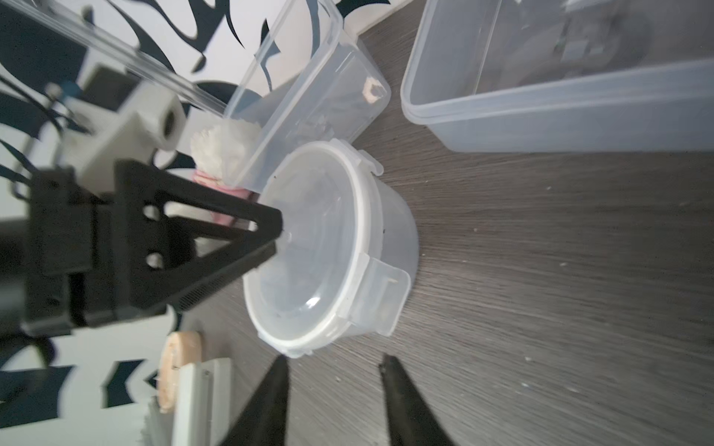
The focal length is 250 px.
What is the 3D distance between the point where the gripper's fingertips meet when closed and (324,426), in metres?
0.22

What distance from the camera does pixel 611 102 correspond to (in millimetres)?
101

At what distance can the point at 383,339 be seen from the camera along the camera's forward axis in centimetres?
22.9

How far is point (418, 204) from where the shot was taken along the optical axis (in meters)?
0.23

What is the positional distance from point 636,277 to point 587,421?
0.245 ft

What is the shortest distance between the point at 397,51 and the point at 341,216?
237mm

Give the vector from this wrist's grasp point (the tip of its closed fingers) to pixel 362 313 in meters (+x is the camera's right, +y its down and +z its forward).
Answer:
(0.009, 0.000, 0.059)

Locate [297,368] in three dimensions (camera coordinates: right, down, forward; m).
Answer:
(-0.059, 0.164, 0.305)

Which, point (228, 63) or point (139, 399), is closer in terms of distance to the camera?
point (228, 63)

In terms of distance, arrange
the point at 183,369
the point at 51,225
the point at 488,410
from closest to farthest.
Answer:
the point at 51,225, the point at 488,410, the point at 183,369

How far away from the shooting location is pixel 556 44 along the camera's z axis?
17.9 cm

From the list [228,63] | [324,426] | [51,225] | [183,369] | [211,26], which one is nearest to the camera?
[51,225]

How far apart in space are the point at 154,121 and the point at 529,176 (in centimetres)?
24.8

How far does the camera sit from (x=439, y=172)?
0.22 meters

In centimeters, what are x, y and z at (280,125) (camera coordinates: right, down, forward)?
(-6.7, -9.4, 25.3)

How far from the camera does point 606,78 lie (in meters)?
0.10

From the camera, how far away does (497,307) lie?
171 mm

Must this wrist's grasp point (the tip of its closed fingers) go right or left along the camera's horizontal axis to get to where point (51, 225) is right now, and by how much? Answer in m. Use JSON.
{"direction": "left", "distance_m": 0.116}

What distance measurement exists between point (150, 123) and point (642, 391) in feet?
0.98

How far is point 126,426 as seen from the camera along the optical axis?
0.59 m

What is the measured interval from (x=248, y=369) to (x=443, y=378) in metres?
0.31

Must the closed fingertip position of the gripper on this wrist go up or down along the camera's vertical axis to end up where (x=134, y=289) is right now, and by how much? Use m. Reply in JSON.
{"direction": "up", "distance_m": 0.026}

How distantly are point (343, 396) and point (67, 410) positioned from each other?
0.68 m

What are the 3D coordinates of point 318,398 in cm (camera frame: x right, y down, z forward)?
(-3.0, 17.5, 27.0)

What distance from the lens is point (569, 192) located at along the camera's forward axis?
0.16 m

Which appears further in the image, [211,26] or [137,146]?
[211,26]

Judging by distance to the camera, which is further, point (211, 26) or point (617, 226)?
point (211, 26)
